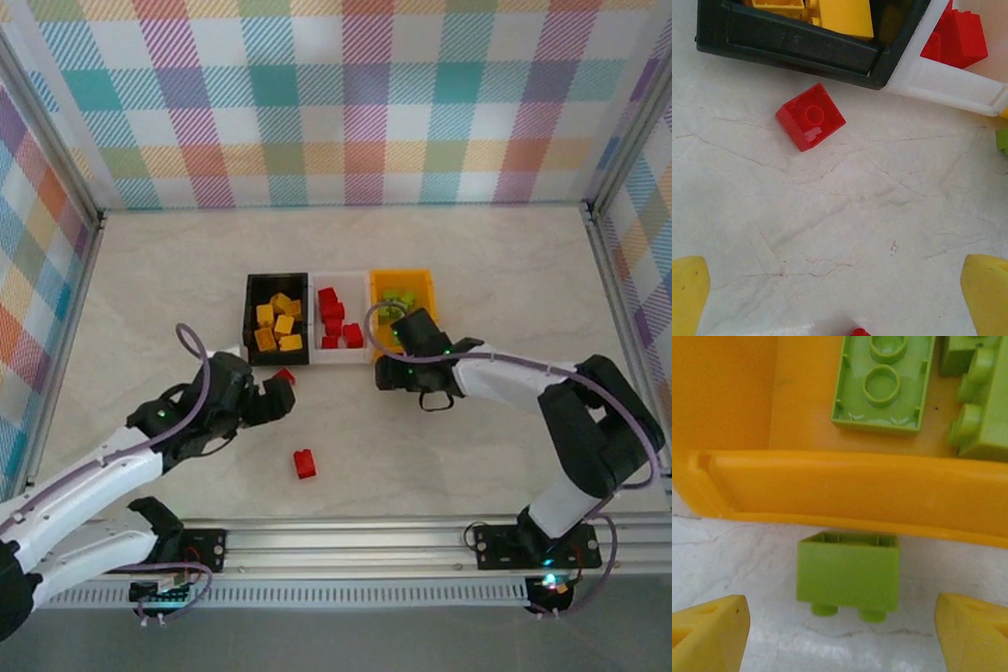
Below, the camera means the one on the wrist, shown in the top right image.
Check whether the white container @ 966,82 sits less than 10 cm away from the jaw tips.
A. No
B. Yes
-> A.
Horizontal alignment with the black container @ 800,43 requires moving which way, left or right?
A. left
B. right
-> A.
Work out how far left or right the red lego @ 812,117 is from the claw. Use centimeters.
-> 1.3 cm left
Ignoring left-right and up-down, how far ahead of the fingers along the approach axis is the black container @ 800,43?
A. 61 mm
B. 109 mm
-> B.
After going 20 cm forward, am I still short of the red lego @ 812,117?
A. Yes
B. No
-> B.
